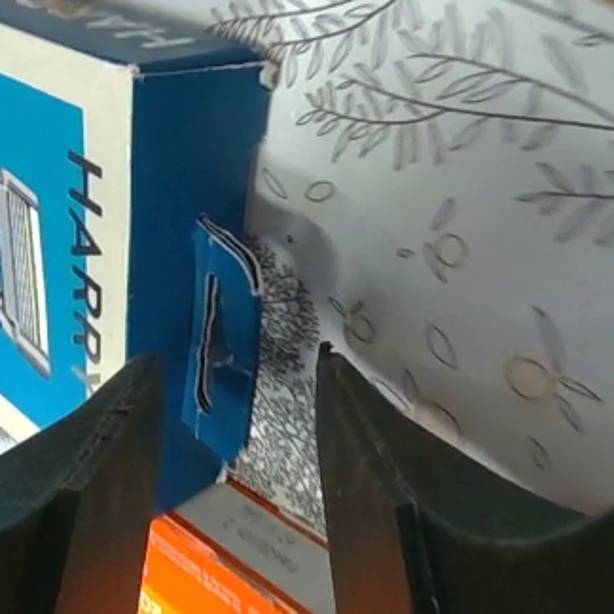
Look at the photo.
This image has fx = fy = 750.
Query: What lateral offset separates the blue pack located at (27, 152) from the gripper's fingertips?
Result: The side offset from the fingertips to the blue pack located at (27, 152) works out to 1.8 inches to the left.
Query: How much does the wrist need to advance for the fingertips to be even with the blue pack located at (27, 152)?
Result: The blue pack located at (27, 152) lies ahead of the gripper tips, along the gripper axis, by 1.6 inches.
